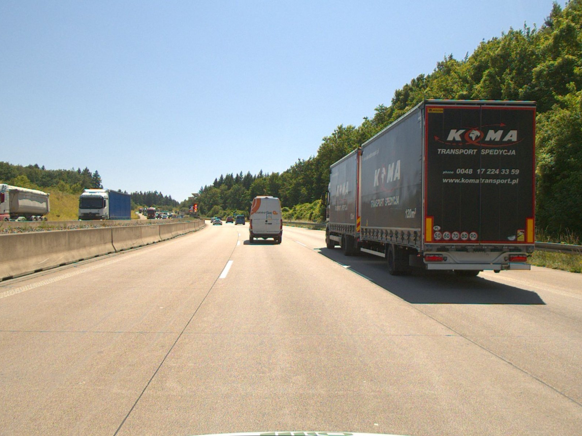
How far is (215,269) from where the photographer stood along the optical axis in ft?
58.2

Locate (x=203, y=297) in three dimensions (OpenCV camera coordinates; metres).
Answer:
(-1.69, 1.48, 11.35)

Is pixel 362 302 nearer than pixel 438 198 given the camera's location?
Yes

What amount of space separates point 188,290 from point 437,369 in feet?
24.1

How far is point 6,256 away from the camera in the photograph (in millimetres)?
13882

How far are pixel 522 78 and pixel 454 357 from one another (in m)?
33.9

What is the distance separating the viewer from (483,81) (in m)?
37.5

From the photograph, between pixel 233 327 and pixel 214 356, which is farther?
pixel 233 327

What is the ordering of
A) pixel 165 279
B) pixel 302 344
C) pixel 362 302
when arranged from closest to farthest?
pixel 302 344, pixel 362 302, pixel 165 279

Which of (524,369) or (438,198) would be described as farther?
(438,198)

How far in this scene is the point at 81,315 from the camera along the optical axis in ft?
30.0

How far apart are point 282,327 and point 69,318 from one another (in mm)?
3278

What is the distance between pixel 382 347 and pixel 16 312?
5.94 metres

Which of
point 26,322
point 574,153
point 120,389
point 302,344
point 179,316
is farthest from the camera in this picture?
point 574,153

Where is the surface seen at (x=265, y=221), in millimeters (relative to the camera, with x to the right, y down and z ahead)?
(-1436, 206, 33148)

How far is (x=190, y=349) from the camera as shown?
694cm

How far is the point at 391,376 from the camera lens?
593cm

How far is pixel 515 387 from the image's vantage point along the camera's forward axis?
5.48 metres

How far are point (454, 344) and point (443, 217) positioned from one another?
5.07 metres

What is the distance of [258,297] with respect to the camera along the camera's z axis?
11621 millimetres

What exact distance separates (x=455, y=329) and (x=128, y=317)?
4.94m

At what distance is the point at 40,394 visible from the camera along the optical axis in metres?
5.05

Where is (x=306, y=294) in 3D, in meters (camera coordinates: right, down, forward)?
(0.31, 1.51, 12.13)
